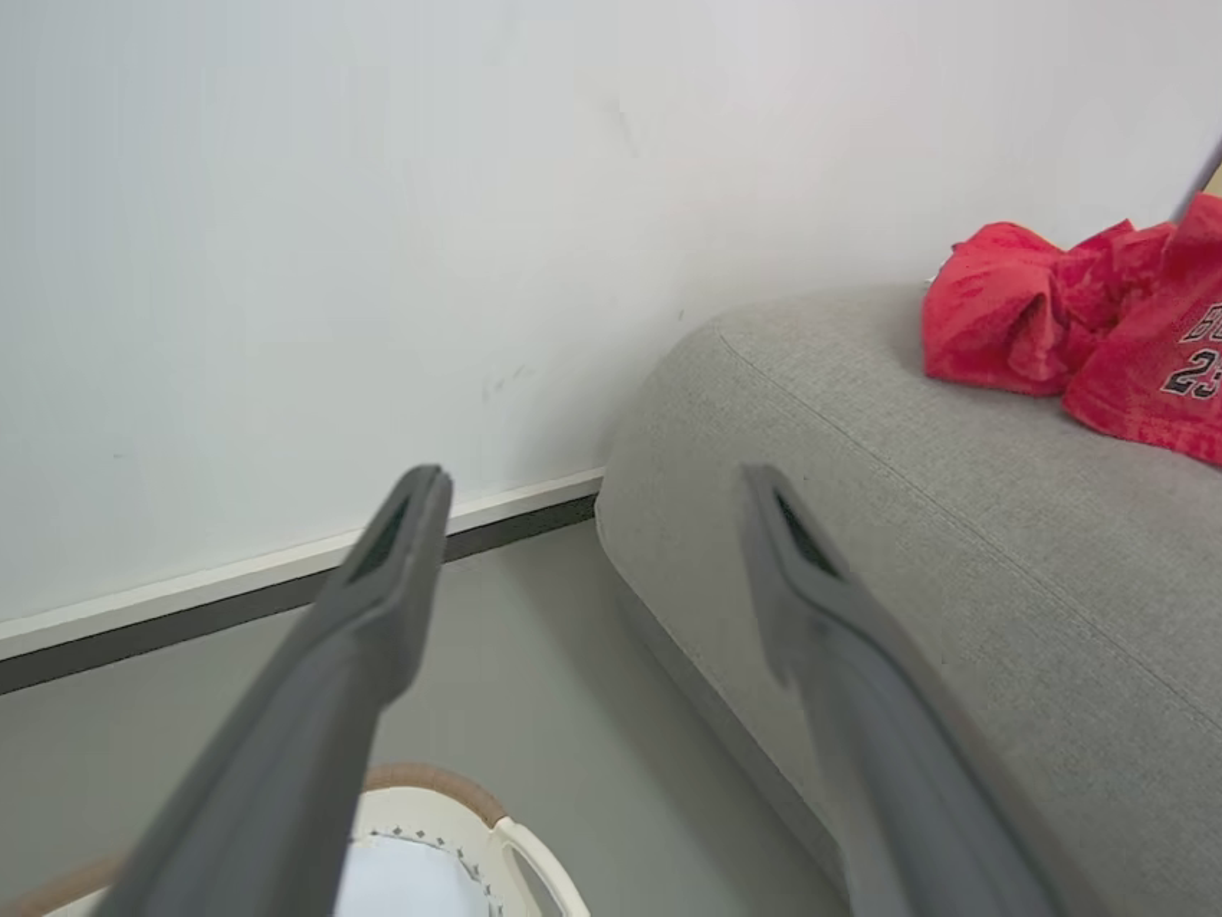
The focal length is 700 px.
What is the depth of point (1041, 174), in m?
0.950
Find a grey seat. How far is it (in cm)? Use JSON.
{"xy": [1202, 631], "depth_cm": 33.0}
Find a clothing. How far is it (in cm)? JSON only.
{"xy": [1183, 325], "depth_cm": 38.0}
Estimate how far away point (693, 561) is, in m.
0.523
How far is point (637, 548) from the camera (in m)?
0.580
